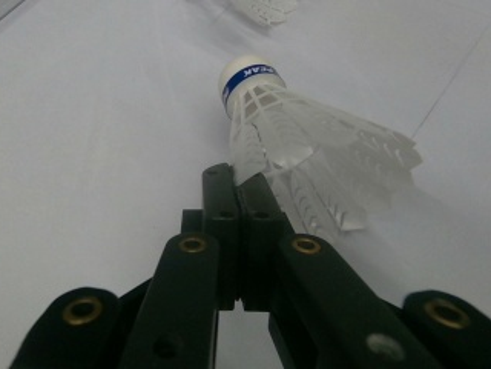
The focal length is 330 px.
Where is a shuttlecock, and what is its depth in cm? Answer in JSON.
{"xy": [336, 162], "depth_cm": 12.5}
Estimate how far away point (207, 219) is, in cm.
8.1
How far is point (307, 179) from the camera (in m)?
0.12
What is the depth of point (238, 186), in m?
0.10
